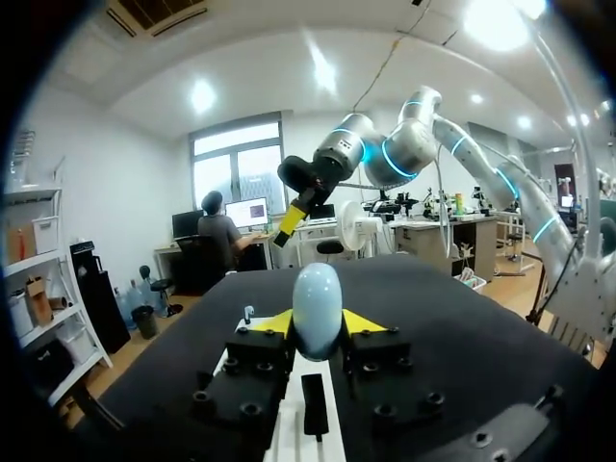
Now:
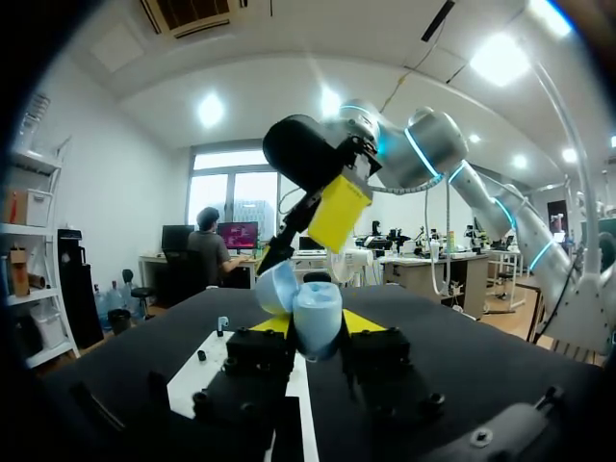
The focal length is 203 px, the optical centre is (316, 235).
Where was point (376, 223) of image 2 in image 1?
[383, 189]
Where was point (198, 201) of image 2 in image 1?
[204, 185]
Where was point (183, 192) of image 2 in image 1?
[187, 179]
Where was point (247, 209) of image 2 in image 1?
[254, 184]
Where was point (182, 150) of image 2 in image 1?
[180, 139]
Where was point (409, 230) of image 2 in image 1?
[418, 191]
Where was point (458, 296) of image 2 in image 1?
[469, 258]
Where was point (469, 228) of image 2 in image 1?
[476, 190]
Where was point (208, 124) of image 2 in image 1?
[202, 110]
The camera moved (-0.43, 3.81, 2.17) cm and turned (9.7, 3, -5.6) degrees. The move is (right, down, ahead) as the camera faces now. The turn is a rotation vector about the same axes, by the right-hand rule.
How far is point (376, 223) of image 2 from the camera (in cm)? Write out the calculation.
Match in image 1: (383, 189)
Lens distortion: small
Corrected for the turn = (383, 189) rotated by (-9.7, -3, 5.6) degrees = (373, 230)
Shift in y = 230 − 223 = 7 px, too small to triangulate
Depth ≈ 208.7 cm
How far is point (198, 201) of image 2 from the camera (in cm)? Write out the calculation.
Match in image 1: (204, 185)
Lens distortion: too large to triangulate
Depth ≈ 283.4 cm
